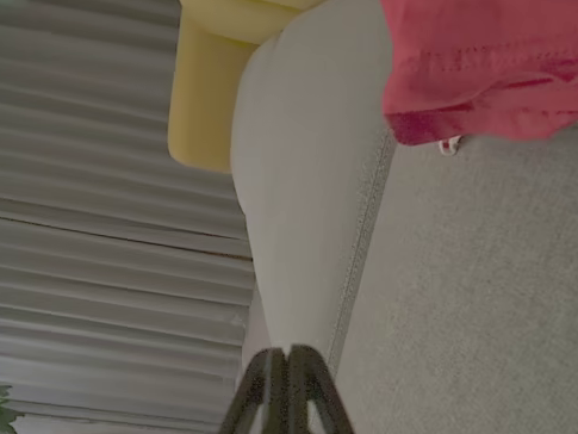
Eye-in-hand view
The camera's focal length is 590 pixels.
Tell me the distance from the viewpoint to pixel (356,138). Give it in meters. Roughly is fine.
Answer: 0.60 meters
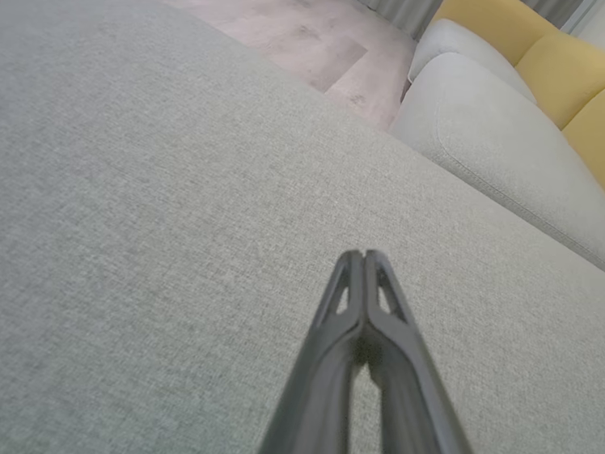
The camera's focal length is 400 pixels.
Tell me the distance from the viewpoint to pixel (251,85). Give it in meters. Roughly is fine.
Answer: 0.34 meters
